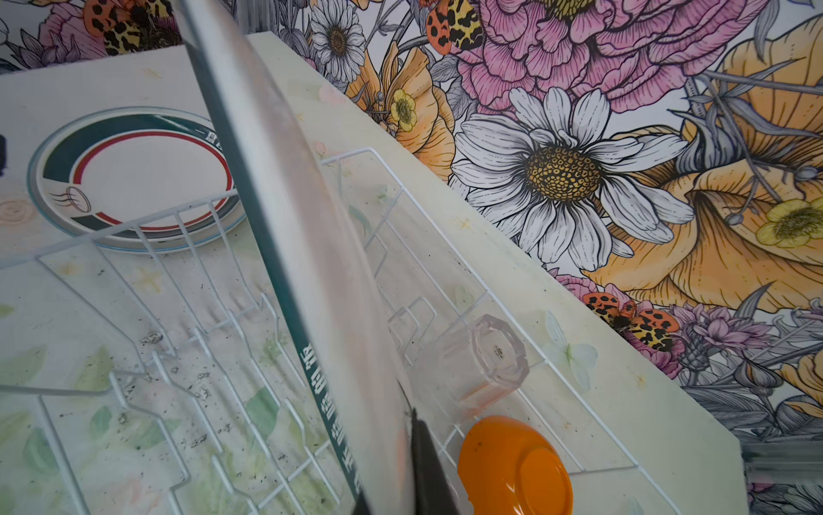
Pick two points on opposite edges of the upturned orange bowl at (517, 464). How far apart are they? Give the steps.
Actual span ~ 9.7 cm
Edge pixels: (458, 465), (563, 465)
Apparent span = 563 - 458 = 105 px
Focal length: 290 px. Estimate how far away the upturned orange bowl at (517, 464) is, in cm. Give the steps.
Depth = focal length * actual span / apparent span = 290 * 9.7 / 105 = 26.8 cm
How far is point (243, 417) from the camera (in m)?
0.27
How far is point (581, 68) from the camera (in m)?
0.36
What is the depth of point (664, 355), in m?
0.51
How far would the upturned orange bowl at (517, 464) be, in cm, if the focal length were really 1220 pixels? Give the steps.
Depth = focal length * actual span / apparent span = 1220 * 9.7 / 105 = 112.7 cm
